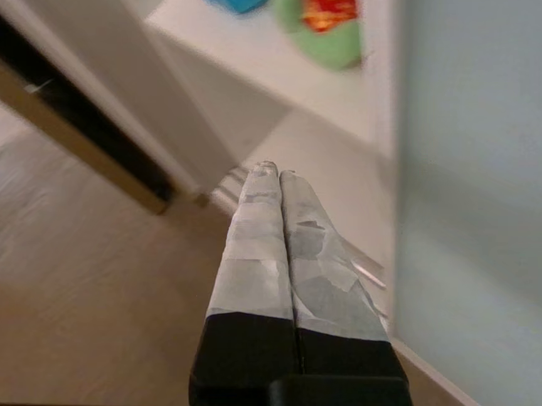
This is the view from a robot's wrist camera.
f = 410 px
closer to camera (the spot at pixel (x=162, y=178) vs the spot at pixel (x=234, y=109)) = spot at pixel (x=234, y=109)
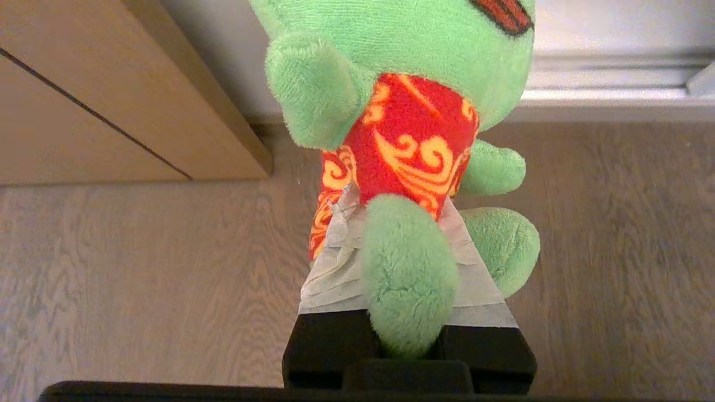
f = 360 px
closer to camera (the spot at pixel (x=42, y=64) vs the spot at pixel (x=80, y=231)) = spot at pixel (x=42, y=64)
